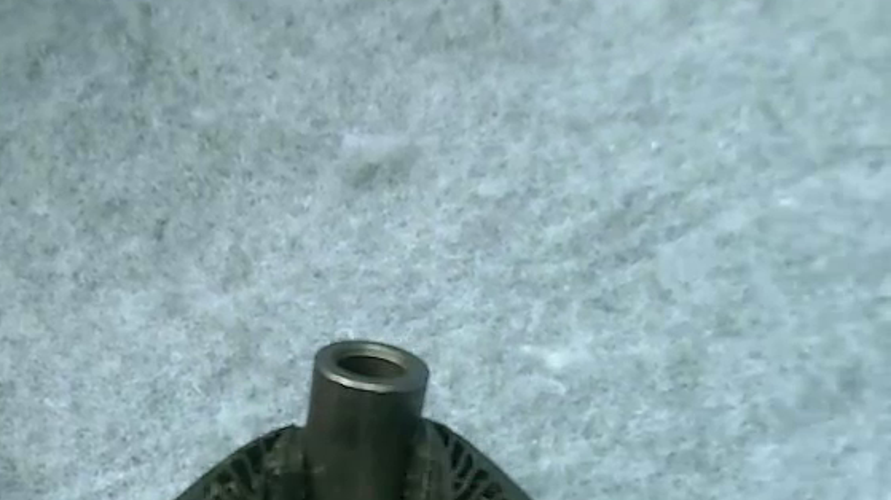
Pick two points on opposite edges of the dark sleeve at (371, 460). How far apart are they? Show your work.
True size ≈ 1.7 cm
Opposite edges: (303, 450), (410, 467)
Size in the image = √((410 - 303)² + (467 - 450)²) = 108 px
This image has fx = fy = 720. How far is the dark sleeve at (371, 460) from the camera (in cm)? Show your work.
Distance from the camera = focal length · true size / size in the image = 720 · 1.7 / 108 = 11.3 cm
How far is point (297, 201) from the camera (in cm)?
16.1
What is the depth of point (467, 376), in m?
0.150
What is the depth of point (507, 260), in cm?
15.0
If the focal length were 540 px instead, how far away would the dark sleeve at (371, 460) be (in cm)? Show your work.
Distance from the camera = focal length · true size / size in the image = 540 · 1.7 / 108 = 8.5 cm
